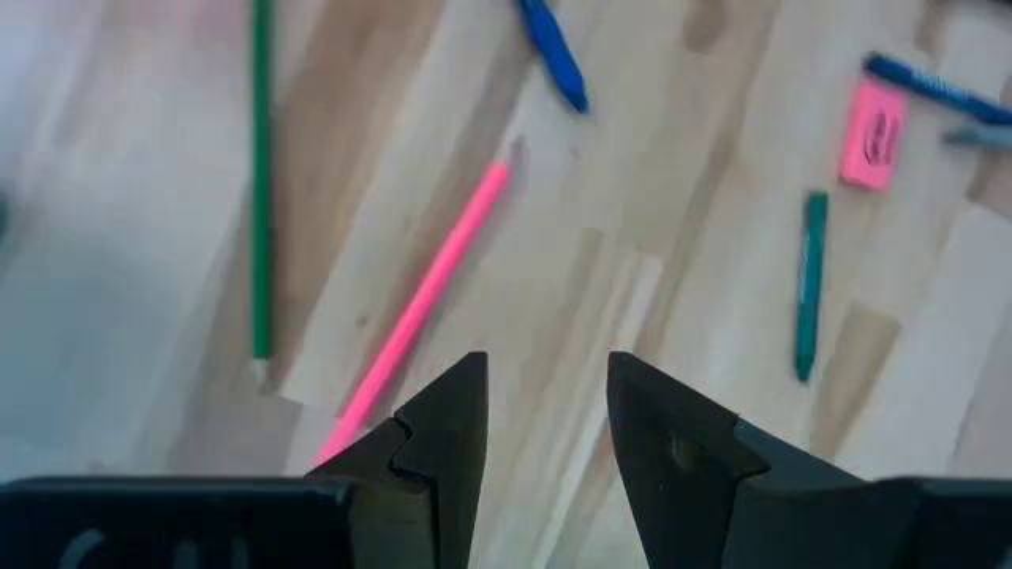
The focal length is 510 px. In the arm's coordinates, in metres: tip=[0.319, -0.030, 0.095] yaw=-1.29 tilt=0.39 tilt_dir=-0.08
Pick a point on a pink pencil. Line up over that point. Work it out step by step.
Pink pencil: at (422, 304)
Spot straight below the gripper: (497, 337)
Gap right in the picture ≈ -0.031 m
Gap up in the picture ≈ 0.014 m
Picture right, in the arm's axes = (cos(yaw), sin(yaw)) = (cos(-1.29), sin(-1.29)) = (0.277, -0.961)
Picture up, in the arm's axes = (-sin(yaw), cos(yaw)) = (0.961, 0.277)
Move = gap right × picture right + gap up × picture up = -0.031 × (0.277, -0.961) + 0.014 × (0.961, 0.277) = (0.005, 0.034) m
New position = tip + move = (0.319, -0.030) + (0.005, 0.034) = (0.324, 0.004) m
Distance to move = √(0.005² + 0.034²) = 0.034 m
Lined up to begin with (within 0.02 m)? 0.034 ≥ 0.02, so no
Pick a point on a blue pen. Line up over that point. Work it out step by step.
Blue pen: at (552, 51)
Spot straight below the gripper: (497, 337)
Gap right in the picture ≈ 0.023 m
Gap up in the picture ≈ 0.122 m
Picture right, in the arm's axes = (cos(yaw), sin(yaw)) = (cos(-1.29), sin(-1.29)) = (0.277, -0.961)
Picture up, in the arm's axes = (-sin(yaw), cos(yaw)) = (0.961, 0.277)
Move = gap right × picture right + gap up × picture up = 0.023 × (0.277, -0.961) + 0.122 × (0.961, 0.277) = (0.124, 0.012) m
New position = tip + move = (0.319, -0.030) + (0.124, 0.012) = (0.443, -0.018) m
Distance to move = √(0.124² + 0.012²) = 0.125 m
Lined up to begin with (within 0.02 m)? 0.125 ≥ 0.02, so no
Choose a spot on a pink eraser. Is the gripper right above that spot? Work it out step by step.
Pink eraser: at (873, 130)
Spot straight below the gripper: (497, 337)
Gap right in the picture ≈ 0.180 m
Gap up in the picture ≈ 0.097 m
Picture right, in the arm's axes = (cos(yaw), sin(yaw)) = (cos(-1.29), sin(-1.29)) = (0.277, -0.961)
Picture up, in the arm's axes = (-sin(yaw), cos(yaw)) = (0.961, 0.277)
Move = gap right × picture right + gap up × picture up = 0.180 × (0.277, -0.961) + 0.097 × (0.961, 0.277) = (0.143, -0.146) m
New position = tip + move = (0.319, -0.030) + (0.143, -0.146) = (0.462, -0.176) m
Distance to move = √(0.143² + (-0.146)²) = 0.204 m
Lined up (within 0.02 m)? 0.204 ≥ 0.02, so no
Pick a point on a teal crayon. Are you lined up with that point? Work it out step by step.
Teal crayon: at (810, 283)
Spot straight below the gripper: (497, 337)
Gap right in the picture ≈ 0.147 m
Gap up in the picture ≈ 0.024 m
Picture right, in the arm's axes = (cos(yaw), sin(yaw)) = (cos(-1.29), sin(-1.29)) = (0.277, -0.961)
Picture up, in the arm's axes = (-sin(yaw), cos(yaw)) = (0.961, 0.277)
Move = gap right × picture right + gap up × picture up = 0.147 × (0.277, -0.961) + 0.024 × (0.961, 0.277) = (0.064, -0.135) m
New position = tip + move = (0.319, -0.030) + (0.064, -0.135) = (0.383, -0.165) m
Distance to move = √(0.064² + (-0.135)²) = 0.149 m
Lined up (within 0.02 m)? 0.149 ≥ 0.02, so no
